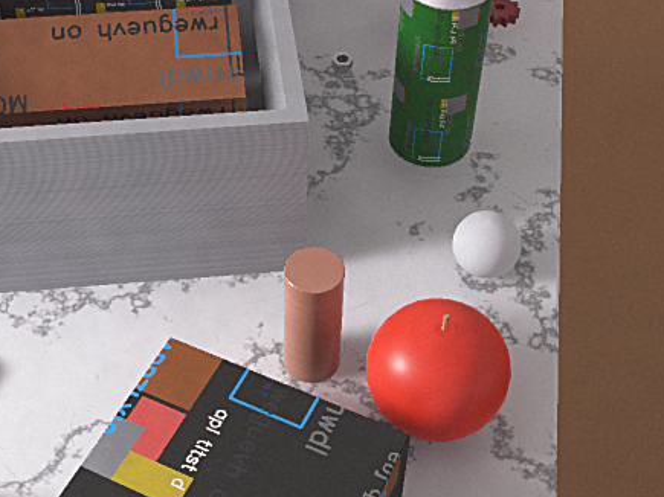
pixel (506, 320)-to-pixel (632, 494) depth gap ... 0.88 meters.
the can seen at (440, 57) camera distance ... 0.74 meters.
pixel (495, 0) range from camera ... 0.92 meters.
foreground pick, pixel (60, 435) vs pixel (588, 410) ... Pixel (60, 435).
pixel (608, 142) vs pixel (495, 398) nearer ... Pixel (495, 398).
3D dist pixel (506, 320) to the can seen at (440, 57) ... 0.16 meters.
